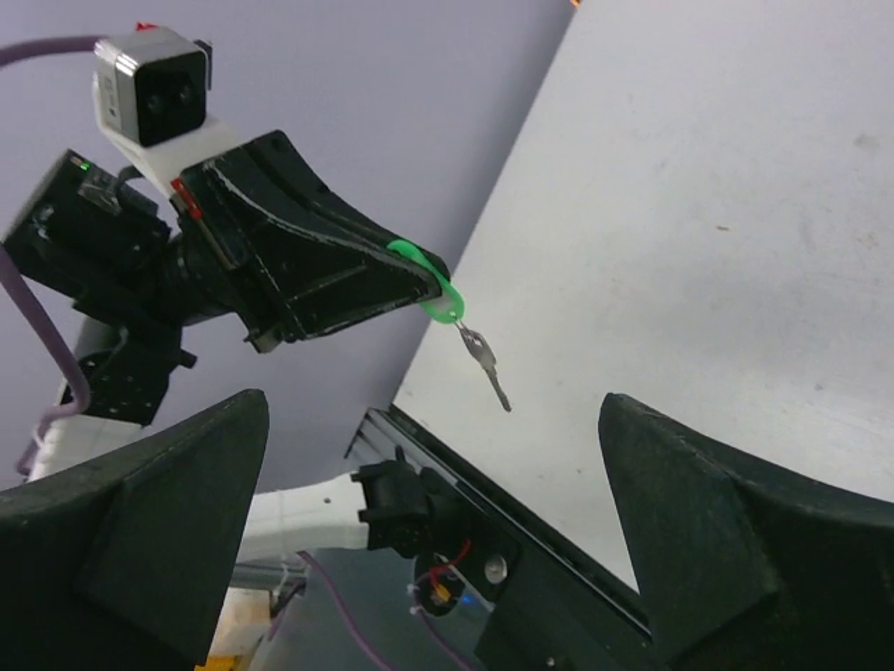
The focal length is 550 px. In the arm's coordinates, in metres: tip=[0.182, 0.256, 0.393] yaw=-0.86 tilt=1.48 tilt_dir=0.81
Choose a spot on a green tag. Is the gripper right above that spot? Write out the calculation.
Green tag: pixel (449, 308)
Where the gripper would land: (865, 570)
Error right in the picture ~ -0.056 m
Error up in the picture ~ 0.088 m
Picture right, in the arm's axes = (cos(yaw), sin(yaw)) = (cos(-0.86), sin(-0.86)) = (0.652, -0.758)
Picture up, in the arm's axes = (-sin(yaw), cos(yaw)) = (0.758, 0.652)
Move = error right * picture right + error up * picture up = -0.056 * (0.652, -0.758) + 0.088 * (0.758, 0.652) = (0.030, 0.100) m
Target = tip + move = (0.182, 0.256) + (0.030, 0.100) = (0.212, 0.356) m
Distance to move = sqrt(0.030**2 + 0.100**2) = 0.104 m
Lined up (within 0.02 m)? 0.104 >= 0.02, so no
